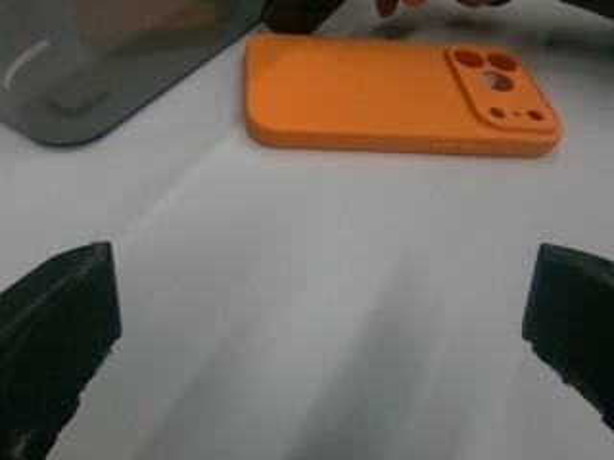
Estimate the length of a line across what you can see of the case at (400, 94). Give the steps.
Physical size ≈ 14.9 cm
Edge pixels: (246, 89), (548, 100)
Size in pixels = √((548 − 246)² + (100 − 89)²) = 302 px
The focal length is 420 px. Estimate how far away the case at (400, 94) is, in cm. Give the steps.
Distance from the camera = focal length × physical size / size in pixels = 420 × 14.9 / 302 = 20.7 cm
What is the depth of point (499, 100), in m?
0.20
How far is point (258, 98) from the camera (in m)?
0.19
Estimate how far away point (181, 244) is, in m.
0.15
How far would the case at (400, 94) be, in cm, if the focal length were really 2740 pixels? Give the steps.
Distance from the camera = focal length × physical size / size in pixels = 2740 × 14.9 / 302 = 135.2 cm
